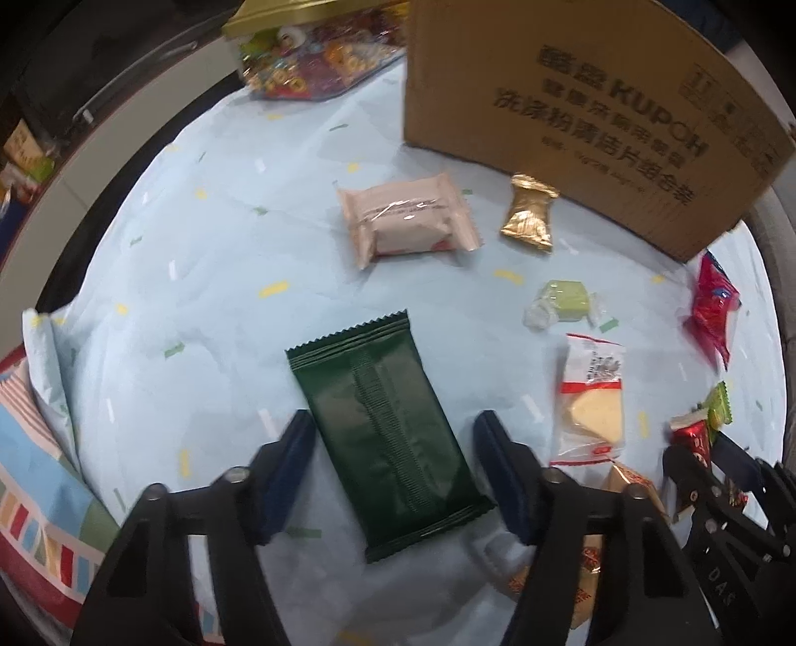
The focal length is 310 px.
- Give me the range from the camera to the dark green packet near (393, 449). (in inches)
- Maybe 4.4 in.
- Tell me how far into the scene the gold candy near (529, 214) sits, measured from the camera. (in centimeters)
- I'd estimate 14.9 cm.
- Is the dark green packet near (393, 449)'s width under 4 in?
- yes
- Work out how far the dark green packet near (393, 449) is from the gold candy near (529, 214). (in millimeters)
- Best guess: 140 mm.
